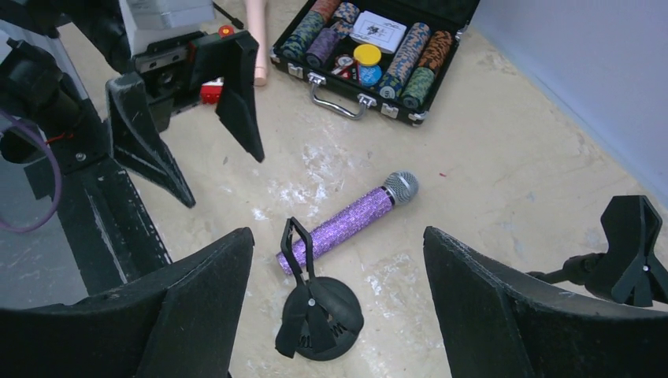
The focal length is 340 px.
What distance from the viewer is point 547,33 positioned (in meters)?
0.61

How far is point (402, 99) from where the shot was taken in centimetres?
58.2

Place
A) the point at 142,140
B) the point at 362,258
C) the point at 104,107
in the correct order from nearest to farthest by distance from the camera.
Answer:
the point at 142,140 < the point at 362,258 < the point at 104,107

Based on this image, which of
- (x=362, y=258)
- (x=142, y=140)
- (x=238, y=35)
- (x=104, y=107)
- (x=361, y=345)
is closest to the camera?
(x=142, y=140)

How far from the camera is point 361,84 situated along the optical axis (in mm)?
579

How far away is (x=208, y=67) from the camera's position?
30.3 cm

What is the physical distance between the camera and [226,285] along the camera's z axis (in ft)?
0.37

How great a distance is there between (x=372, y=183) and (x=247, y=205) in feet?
0.66

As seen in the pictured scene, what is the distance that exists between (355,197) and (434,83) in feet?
0.81

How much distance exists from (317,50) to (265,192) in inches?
10.49

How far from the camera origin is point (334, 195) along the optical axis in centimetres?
54.5

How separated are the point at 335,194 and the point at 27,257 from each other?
17.83 inches

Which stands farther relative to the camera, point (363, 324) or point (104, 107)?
point (104, 107)

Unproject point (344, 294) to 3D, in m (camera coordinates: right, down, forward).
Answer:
(0.006, 0.140, 0.477)

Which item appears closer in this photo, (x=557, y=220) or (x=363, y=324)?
(x=363, y=324)

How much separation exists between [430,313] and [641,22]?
52.4 cm

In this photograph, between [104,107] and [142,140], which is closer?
[142,140]

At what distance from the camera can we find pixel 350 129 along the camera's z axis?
0.59 meters

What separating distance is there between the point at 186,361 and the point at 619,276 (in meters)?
0.28

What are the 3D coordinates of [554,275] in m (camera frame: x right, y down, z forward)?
(0.210, 0.080, 0.333)

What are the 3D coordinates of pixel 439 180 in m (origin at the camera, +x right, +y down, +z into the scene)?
(0.162, -0.021, 0.563)

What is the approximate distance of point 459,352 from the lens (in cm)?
10.8

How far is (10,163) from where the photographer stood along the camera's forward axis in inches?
21.07
